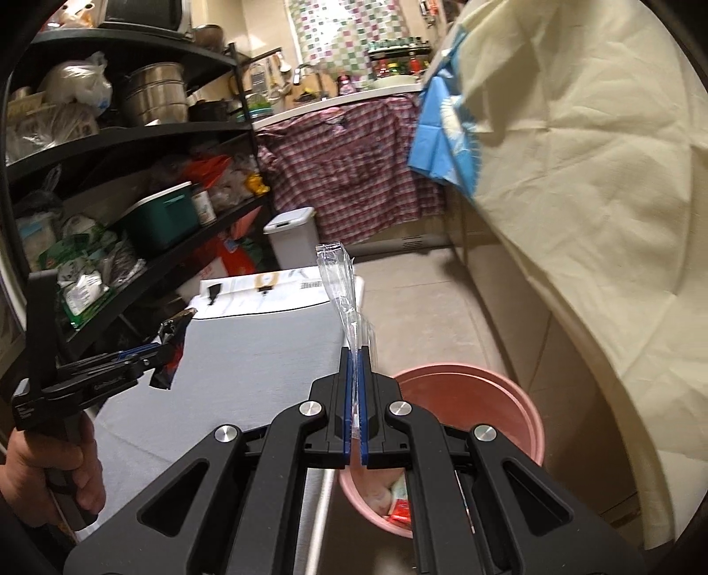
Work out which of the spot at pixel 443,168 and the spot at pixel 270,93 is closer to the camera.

the spot at pixel 443,168

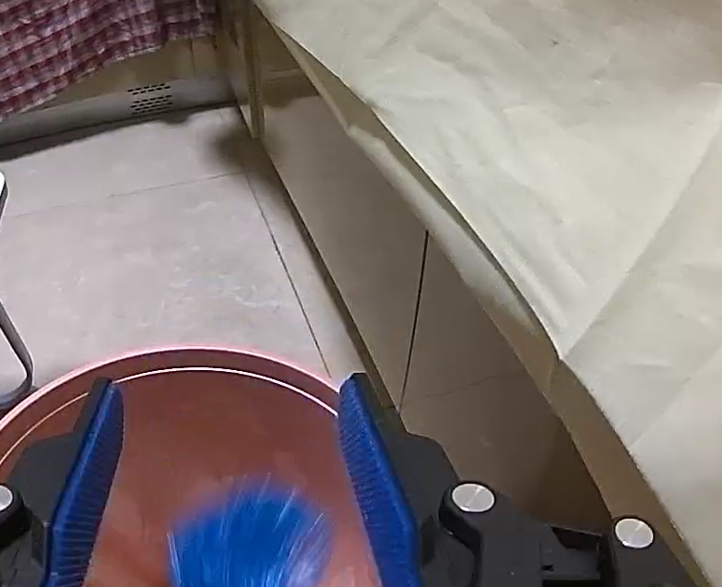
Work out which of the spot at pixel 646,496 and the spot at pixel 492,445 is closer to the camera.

the spot at pixel 646,496

